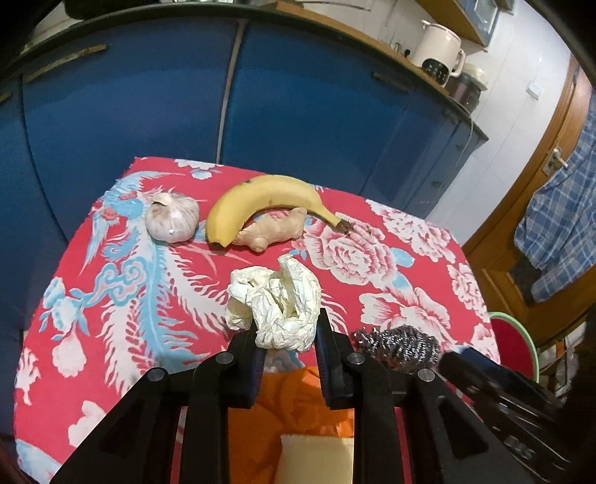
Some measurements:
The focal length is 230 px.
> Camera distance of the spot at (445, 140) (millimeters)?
I'd say 679 millimeters.
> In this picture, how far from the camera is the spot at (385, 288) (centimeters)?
About 23.3 centimeters.
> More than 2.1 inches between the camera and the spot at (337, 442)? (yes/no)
yes
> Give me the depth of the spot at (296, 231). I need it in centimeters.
Close to 23.5 centimeters.
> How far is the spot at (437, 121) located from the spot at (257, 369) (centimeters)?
It's about 86.7 centimeters.
